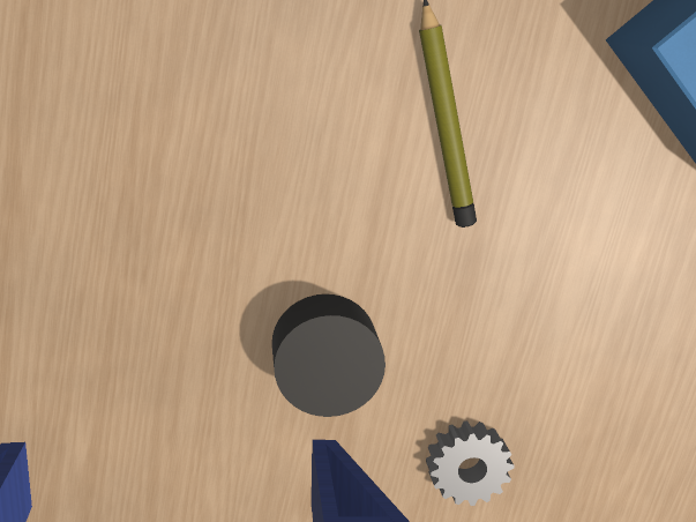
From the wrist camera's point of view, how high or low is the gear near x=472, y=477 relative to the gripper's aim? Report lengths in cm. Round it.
down 17 cm
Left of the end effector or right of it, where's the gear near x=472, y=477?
right
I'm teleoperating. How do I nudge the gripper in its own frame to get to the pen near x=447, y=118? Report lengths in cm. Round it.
right 9 cm, up 0 cm and forward 25 cm
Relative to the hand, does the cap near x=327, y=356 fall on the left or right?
right
